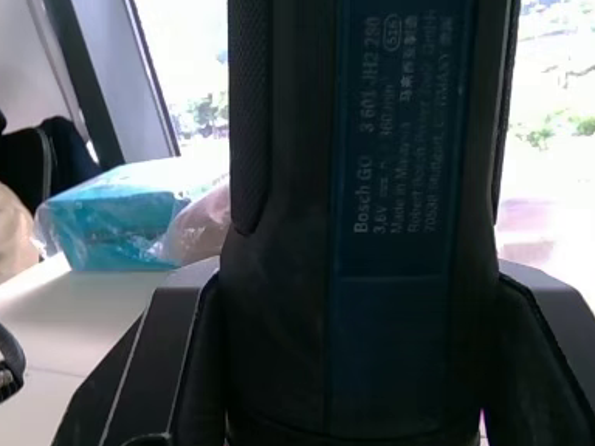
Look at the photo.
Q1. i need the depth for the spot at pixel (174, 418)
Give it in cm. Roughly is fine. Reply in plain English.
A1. Close to 6 cm.

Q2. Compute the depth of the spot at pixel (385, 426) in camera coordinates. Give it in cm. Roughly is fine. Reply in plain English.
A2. Somewhere near 7 cm.

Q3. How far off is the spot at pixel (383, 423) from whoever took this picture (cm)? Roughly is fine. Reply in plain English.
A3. Estimated at 7 cm.

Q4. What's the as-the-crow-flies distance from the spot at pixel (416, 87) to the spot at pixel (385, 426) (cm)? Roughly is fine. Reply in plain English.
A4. Roughly 4 cm.

